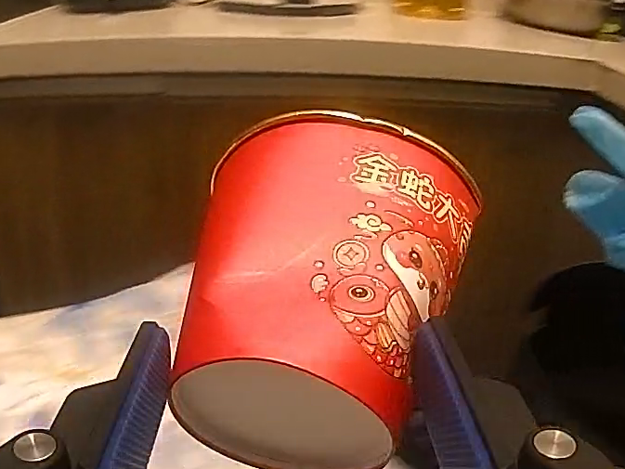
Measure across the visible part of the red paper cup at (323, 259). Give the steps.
Actual size ≈ 9.1 cm
Opposite edges: (255, 466), (371, 119)
Size in the image = √((371 − 255)² + (466 − 119)²) = 366 px
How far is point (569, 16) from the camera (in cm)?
103.1
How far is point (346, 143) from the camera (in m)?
0.145
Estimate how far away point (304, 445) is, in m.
0.116
